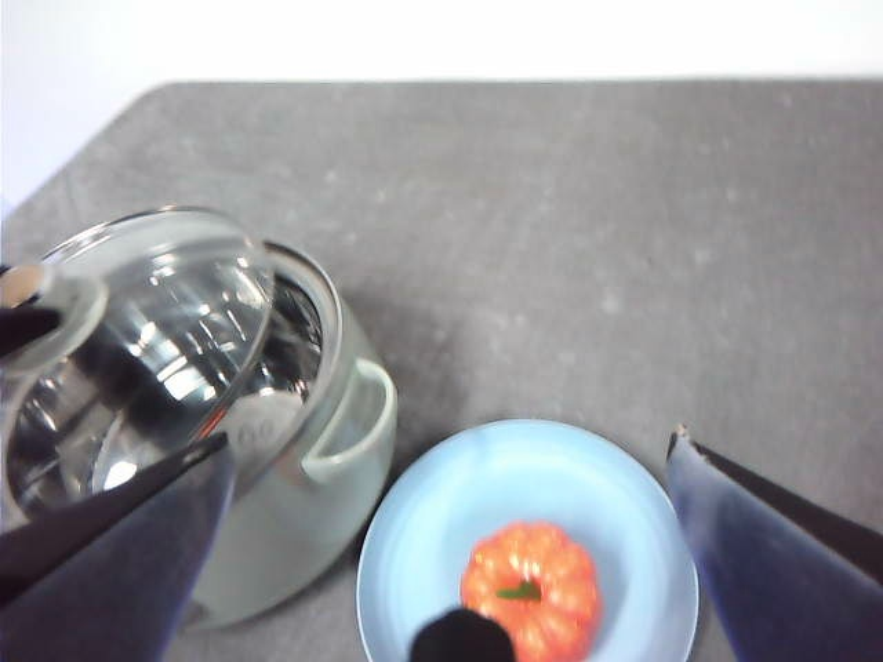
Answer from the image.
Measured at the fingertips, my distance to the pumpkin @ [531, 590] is 228 mm.
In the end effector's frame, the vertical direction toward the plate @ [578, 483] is down.
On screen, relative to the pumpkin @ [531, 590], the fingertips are higher.
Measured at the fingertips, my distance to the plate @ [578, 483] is 304 mm.
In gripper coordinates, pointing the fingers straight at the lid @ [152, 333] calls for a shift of 220 mm to the left and 96 mm down.
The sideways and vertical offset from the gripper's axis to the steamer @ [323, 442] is 70 mm to the left and 109 mm down.
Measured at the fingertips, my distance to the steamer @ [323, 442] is 222 mm.
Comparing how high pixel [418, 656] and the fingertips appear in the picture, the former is lower.
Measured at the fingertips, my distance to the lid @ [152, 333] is 393 mm.
